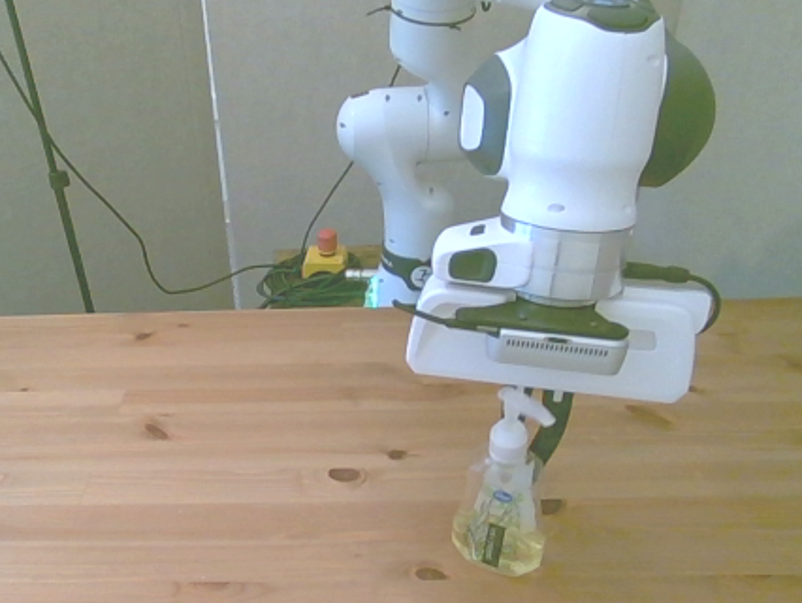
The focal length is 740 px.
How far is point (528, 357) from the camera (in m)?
0.527
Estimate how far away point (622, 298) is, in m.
0.495
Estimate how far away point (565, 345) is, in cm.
51.7
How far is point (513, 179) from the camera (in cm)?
48.1
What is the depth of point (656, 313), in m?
0.492
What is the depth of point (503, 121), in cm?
49.1
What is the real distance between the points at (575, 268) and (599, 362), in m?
0.084
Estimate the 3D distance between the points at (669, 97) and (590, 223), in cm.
13.5
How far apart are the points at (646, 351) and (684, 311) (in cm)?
3.5
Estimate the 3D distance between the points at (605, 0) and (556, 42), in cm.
5.0
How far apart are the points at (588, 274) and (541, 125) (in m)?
0.098
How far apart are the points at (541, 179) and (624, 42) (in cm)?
8.6
